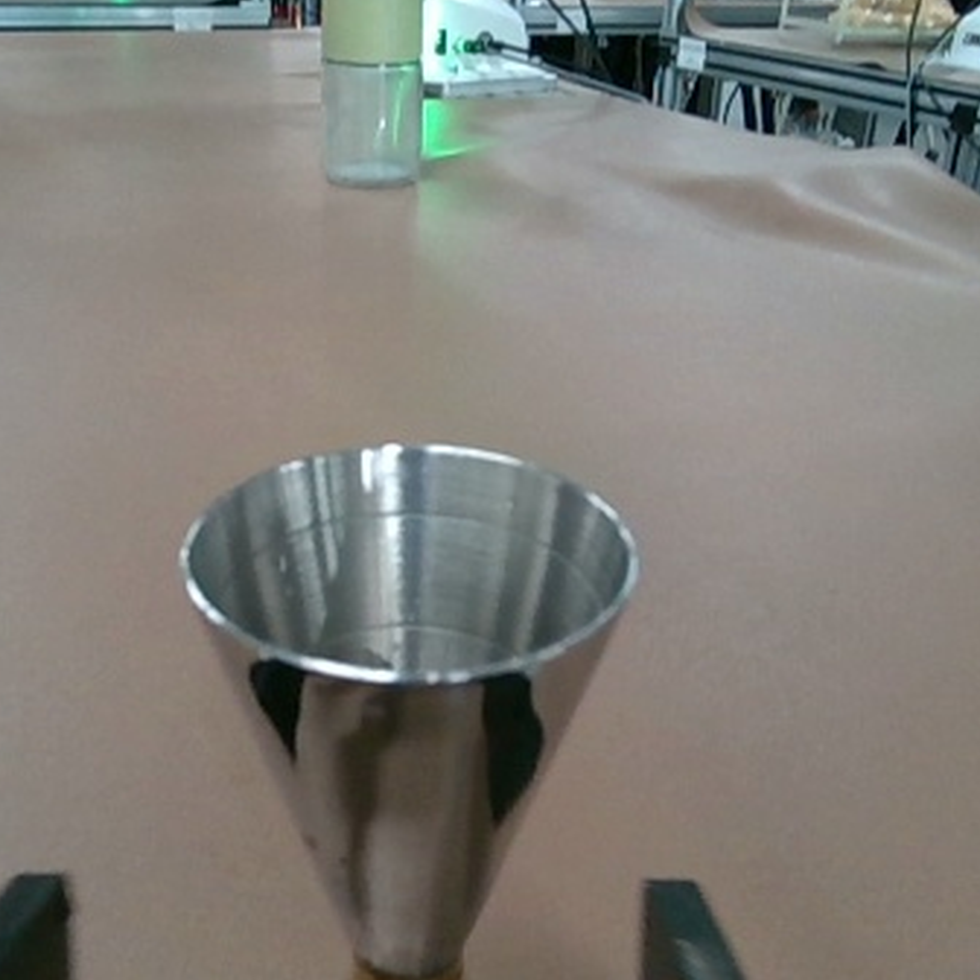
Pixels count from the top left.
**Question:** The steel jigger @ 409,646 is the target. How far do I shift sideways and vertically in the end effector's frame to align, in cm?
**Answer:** 0.7 right, 3.6 up

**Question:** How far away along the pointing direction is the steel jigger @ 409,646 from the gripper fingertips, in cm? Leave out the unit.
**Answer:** 1.3

